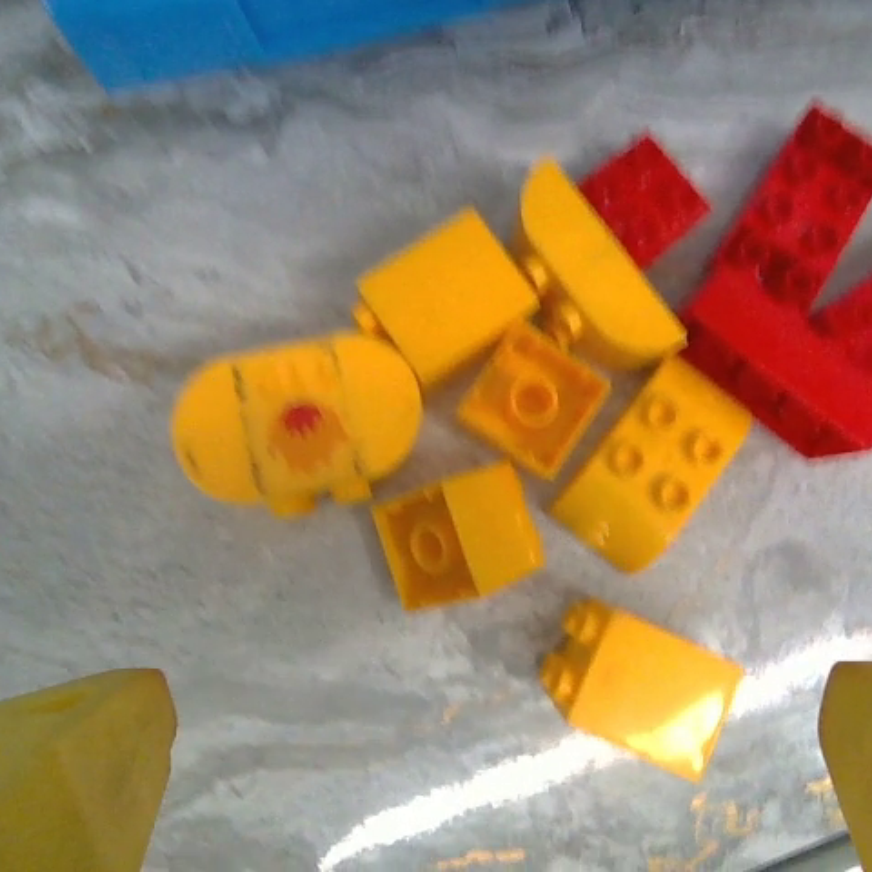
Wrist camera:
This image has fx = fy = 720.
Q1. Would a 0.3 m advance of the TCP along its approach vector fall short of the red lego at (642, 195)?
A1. no

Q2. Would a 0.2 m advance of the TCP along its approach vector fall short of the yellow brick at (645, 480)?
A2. no

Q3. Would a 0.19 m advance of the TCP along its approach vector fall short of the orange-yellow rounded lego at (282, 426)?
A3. no

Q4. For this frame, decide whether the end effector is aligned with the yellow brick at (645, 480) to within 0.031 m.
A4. no

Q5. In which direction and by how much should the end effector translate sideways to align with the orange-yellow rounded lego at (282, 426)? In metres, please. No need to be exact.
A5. left by 0.05 m

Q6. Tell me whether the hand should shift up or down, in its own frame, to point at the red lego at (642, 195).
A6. up

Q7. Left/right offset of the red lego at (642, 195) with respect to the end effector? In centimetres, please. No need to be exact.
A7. right by 4 cm

